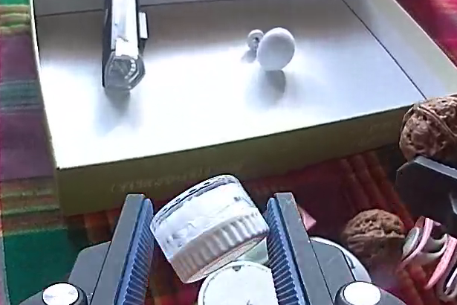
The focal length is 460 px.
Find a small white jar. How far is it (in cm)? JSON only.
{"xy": [209, 225], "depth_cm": 10.4}
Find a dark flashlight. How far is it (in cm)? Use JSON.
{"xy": [122, 38], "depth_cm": 23.1}
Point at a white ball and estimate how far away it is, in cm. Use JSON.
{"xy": [274, 47], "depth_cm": 26.4}
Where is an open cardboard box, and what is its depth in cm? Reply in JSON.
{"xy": [202, 162], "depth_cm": 18.7}
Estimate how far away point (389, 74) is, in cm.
29.8
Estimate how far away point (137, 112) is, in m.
0.233
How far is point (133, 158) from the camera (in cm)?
16.9
